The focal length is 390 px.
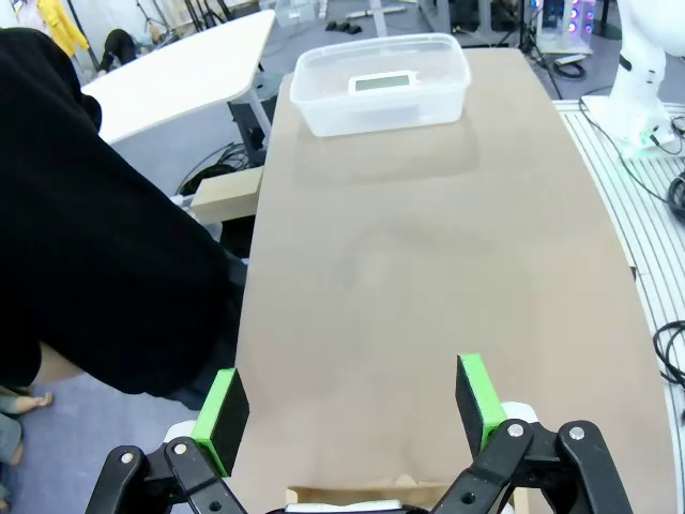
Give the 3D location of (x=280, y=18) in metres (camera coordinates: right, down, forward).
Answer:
(-0.596, -2.210, 3.009)

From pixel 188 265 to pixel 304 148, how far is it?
0.311 metres

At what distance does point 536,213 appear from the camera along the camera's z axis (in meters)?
0.559

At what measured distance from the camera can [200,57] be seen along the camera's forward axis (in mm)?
1099

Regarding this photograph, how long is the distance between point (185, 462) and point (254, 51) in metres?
1.173

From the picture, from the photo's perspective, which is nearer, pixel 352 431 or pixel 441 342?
pixel 352 431

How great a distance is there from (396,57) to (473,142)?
0.265 meters

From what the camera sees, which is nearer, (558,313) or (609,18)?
(558,313)

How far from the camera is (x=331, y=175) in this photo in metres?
0.681

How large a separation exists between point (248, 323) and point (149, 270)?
0.582ft

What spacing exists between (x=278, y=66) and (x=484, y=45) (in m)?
1.464

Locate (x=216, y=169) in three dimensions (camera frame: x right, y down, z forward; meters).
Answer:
(-0.756, -0.543, 2.134)

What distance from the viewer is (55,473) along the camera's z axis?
140.0 cm

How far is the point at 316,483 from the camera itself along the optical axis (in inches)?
16.80

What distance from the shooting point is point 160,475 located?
3.33 inches

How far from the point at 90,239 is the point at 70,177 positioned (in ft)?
0.291

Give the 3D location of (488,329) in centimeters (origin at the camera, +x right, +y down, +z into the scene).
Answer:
(18.7, 8.7, 48.6)

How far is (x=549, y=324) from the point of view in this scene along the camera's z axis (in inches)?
18.48

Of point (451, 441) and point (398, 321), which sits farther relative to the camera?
point (398, 321)

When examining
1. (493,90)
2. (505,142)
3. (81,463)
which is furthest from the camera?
(81,463)

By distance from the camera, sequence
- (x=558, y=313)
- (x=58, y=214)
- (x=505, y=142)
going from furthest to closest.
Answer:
1. (x=505, y=142)
2. (x=558, y=313)
3. (x=58, y=214)

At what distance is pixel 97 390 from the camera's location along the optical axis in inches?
63.03

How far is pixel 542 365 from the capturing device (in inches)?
17.51
